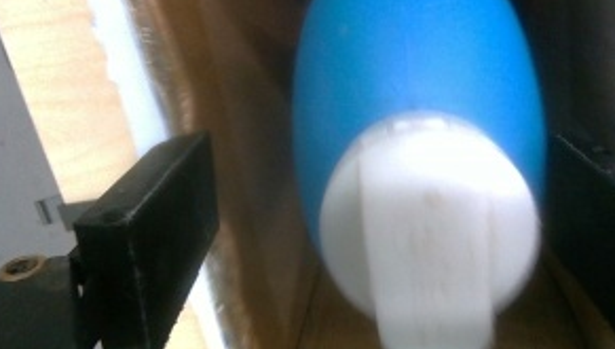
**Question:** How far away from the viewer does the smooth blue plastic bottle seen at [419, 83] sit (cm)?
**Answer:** around 7.4 centimeters

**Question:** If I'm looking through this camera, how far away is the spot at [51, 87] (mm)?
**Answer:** around 311 millimeters

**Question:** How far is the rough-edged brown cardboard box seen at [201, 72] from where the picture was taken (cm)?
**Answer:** around 11.3 centimeters

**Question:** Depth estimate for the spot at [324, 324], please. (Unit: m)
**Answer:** around 0.161 meters

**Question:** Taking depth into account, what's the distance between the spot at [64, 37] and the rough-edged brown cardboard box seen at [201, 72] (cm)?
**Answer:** around 23.1 centimeters

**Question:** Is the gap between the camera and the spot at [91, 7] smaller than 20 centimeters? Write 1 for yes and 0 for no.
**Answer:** 0

